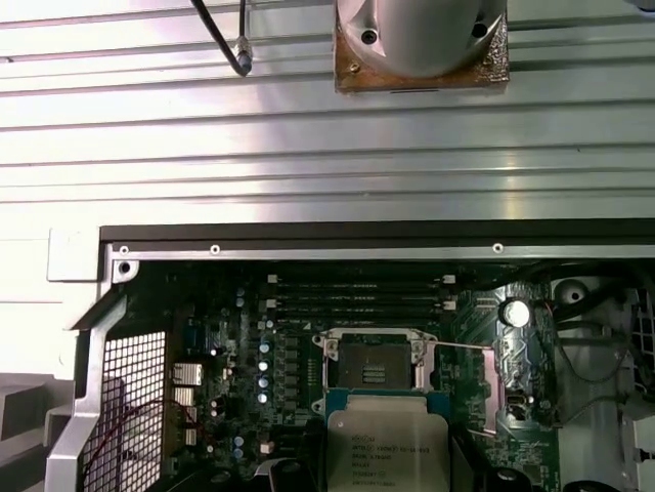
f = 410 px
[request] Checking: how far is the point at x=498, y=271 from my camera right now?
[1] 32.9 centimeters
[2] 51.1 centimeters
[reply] [1] 32.9 centimeters
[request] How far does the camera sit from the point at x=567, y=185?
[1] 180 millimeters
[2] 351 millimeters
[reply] [2] 351 millimeters
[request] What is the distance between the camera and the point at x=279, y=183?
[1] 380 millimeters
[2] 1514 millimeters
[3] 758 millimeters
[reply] [1] 380 millimeters
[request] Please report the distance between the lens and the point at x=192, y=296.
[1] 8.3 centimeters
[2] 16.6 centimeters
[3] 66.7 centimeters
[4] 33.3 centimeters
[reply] [4] 33.3 centimeters
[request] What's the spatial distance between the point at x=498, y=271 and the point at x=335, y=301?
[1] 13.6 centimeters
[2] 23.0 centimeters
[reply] [1] 13.6 centimeters
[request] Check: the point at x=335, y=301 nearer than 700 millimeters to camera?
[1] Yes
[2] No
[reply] [1] Yes
